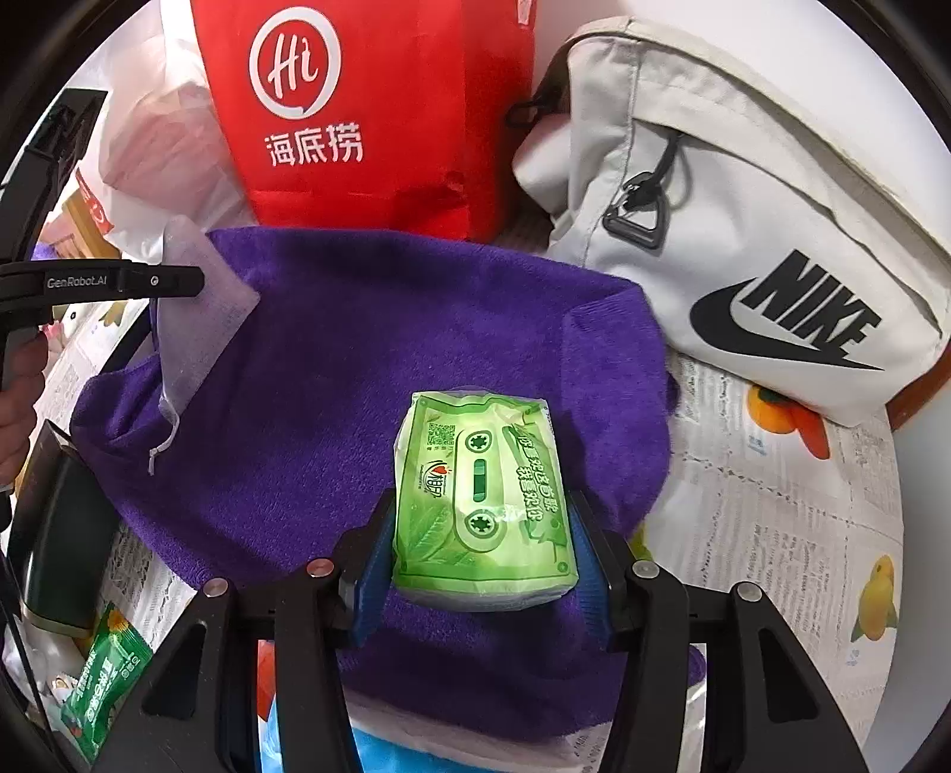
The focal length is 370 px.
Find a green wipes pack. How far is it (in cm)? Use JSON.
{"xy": [483, 535], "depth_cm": 9.7}
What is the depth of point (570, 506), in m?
0.11
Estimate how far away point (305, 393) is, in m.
0.18
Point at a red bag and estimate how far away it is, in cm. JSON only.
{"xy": [358, 113], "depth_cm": 15.2}
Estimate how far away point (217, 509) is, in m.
0.14
